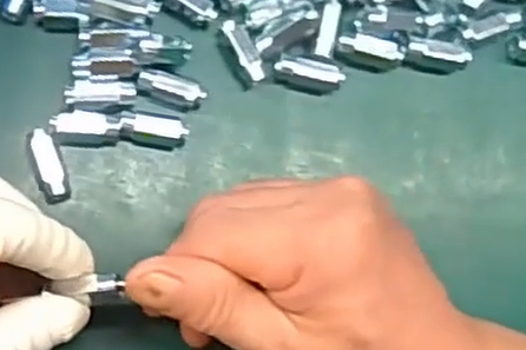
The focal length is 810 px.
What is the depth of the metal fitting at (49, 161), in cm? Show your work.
Edges: (35, 128), (59, 203)
Physical span ≈ 3.1 cm
Span in pixels = √((59 − 35)² + (203 − 128)²) = 79 px
Depth = focal length × physical span / span in pixels = 810 × 3.1 / 79 = 31.8 cm
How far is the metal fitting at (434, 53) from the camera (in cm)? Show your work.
Edges: (404, 51), (471, 61)
Physical span ≈ 2.9 cm
Span in pixels = √((471 − 404)² + (61 − 51)²) = 68 px
Depth = focal length × physical span / span in pixels = 810 × 2.9 / 68 = 34.5 cm
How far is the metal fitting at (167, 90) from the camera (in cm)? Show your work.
Edges: (138, 74), (205, 99)
Physical span ≈ 2.9 cm
Span in pixels = √((205 − 138)² + (99 − 74)²) = 72 px
Depth = focal length × physical span / span in pixels = 810 × 2.9 / 72 = 32.6 cm
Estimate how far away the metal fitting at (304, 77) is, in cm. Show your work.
Edges: (273, 65), (344, 81)
Physical span ≈ 3.0 cm
Span in pixels = √((344 − 273)² + (81 − 65)²) = 73 px
Depth = focal length × physical span / span in pixels = 810 × 3.0 / 73 = 33.3 cm
